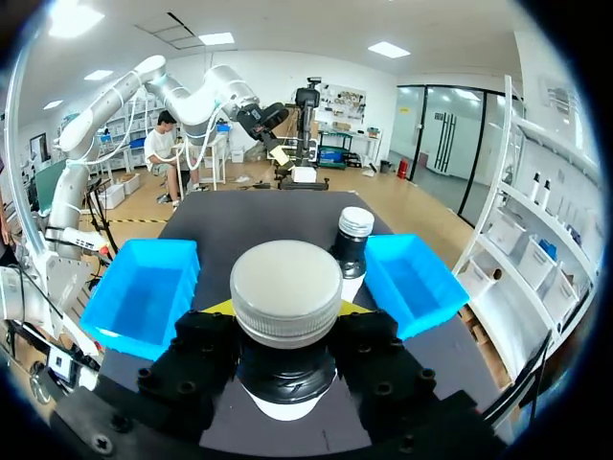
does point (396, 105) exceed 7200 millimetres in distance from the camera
No.
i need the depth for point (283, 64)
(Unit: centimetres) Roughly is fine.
331 centimetres.
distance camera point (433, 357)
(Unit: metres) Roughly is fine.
0.23 metres.
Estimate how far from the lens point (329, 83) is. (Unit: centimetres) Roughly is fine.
365 centimetres.
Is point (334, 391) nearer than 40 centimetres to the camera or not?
Yes.
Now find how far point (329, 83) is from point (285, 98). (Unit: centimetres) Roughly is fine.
106 centimetres.
